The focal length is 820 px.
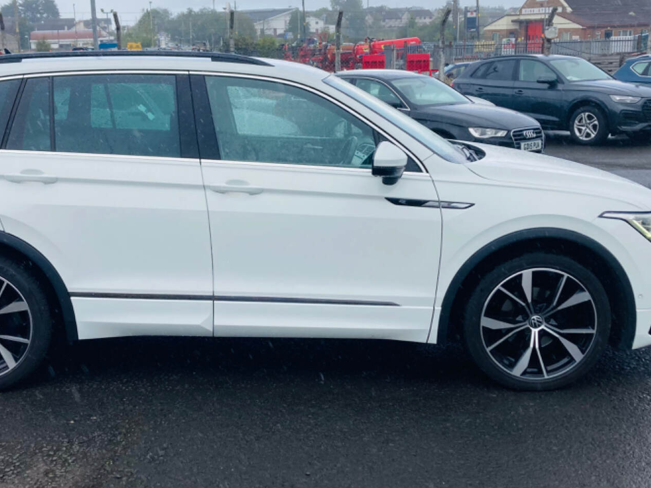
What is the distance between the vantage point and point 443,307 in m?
4.31

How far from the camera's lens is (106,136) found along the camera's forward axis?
431cm

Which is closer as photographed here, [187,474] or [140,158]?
[187,474]

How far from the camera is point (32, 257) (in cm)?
422

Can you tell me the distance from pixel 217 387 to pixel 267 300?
2.01 feet

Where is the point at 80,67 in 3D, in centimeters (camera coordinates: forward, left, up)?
(439, 133, 96)

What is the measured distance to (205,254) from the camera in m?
4.22

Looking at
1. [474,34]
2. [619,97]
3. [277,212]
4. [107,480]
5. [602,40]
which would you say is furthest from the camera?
[474,34]

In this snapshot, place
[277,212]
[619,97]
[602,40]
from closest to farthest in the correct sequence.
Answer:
[277,212]
[619,97]
[602,40]

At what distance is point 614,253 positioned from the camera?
171 inches

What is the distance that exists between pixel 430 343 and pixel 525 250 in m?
0.70

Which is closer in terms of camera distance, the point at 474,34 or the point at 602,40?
the point at 602,40

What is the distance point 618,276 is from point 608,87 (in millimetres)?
12026

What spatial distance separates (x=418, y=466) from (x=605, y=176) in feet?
6.80

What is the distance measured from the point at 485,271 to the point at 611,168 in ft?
30.7

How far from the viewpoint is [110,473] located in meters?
3.54

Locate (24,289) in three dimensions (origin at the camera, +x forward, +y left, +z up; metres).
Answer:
(4.25, 1.59, -0.24)

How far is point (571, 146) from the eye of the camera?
15807 mm

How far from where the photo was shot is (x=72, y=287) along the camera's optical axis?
4.25 meters

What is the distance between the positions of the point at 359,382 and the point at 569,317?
3.81 ft

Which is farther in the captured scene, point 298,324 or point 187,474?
point 298,324

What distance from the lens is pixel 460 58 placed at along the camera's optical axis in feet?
120

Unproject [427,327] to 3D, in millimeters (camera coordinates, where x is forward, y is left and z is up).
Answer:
(4338, -527, -434)
